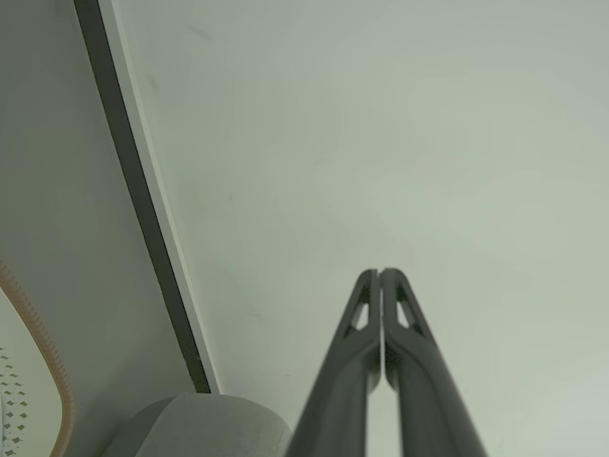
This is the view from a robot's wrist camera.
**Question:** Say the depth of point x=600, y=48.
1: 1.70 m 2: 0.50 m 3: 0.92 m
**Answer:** 2

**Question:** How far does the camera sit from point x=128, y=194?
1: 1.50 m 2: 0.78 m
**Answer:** 2

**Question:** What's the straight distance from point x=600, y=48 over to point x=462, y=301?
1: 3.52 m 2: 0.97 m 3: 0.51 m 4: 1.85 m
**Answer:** 3

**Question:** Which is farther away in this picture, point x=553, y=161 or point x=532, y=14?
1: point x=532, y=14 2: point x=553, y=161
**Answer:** 2

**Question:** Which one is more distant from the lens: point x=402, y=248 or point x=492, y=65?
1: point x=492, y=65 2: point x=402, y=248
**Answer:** 2

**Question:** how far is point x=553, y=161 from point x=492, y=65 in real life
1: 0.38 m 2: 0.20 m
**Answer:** 2

